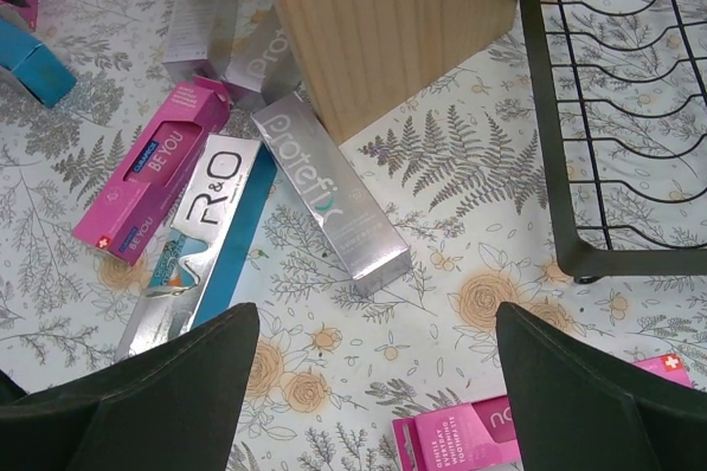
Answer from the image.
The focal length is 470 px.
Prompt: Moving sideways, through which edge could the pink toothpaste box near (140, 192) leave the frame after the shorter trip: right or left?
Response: left

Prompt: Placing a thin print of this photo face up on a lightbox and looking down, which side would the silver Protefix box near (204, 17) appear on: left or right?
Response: left

